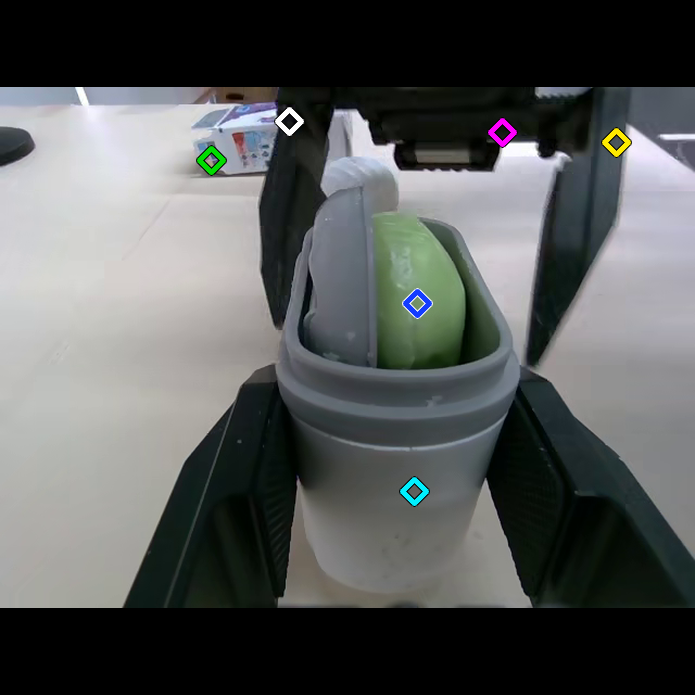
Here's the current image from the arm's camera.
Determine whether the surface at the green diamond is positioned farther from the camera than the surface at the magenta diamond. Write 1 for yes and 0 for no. 1
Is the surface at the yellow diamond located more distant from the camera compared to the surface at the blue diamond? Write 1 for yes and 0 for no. 1
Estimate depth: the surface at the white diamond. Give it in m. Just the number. 0.132
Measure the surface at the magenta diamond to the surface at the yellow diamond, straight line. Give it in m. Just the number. 0.031
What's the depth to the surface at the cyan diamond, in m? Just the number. 0.072
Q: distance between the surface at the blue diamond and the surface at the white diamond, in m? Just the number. 0.092
